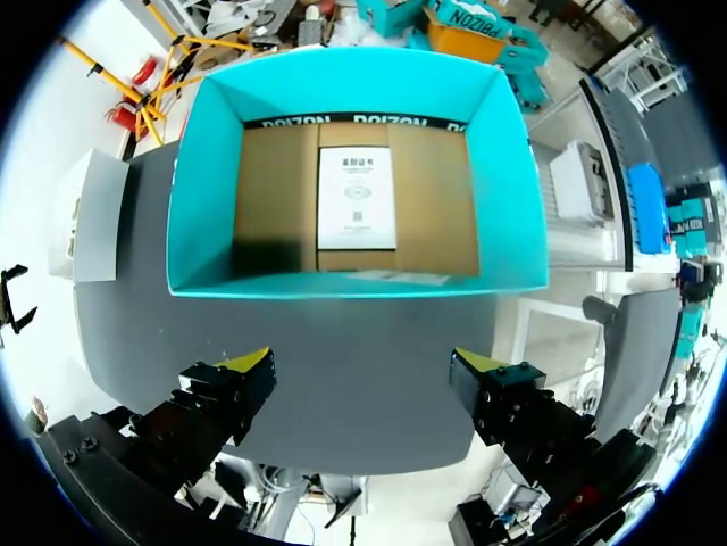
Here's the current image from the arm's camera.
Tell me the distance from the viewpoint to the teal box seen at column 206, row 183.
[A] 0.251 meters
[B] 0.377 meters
A

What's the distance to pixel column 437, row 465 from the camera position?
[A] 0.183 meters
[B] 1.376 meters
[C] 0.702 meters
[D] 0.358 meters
D

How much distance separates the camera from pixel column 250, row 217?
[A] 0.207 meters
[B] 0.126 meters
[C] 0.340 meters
C

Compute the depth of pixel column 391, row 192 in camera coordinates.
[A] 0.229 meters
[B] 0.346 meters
B

